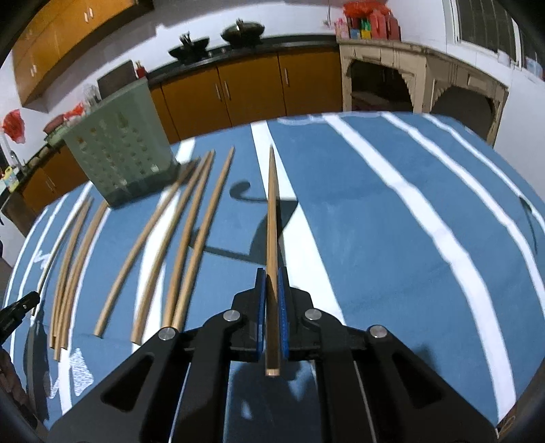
what is distance of the point at column 164, row 143 to the camera
In centimeters, please. A rough figure will do. Approximately 24 centimetres.
what is distance of the point at column 360, row 334 to the camera
In centimeters, please. A rough figure will do. Approximately 7 centimetres.
what is distance of the point at column 249, row 99 to the camera
In centimeters, please. A rough figure will do. Approximately 119 centimetres.
what is distance of the point at column 434, row 176 to the camera
In centimeters, please. A rough figure will do. Approximately 20 centimetres.
what is distance of the point at column 437, row 282 to the camera
In centimeters, please. A rough figure will do. Approximately 12 centimetres.
what is distance of the point at column 282, row 78 to the camera
In centimeters, please. A rough figure will do. Approximately 112 centimetres.
From where this photo was taken, how far away is the point at column 209, row 93? In centimeters, please. A rough figure will do. Approximately 112 centimetres.
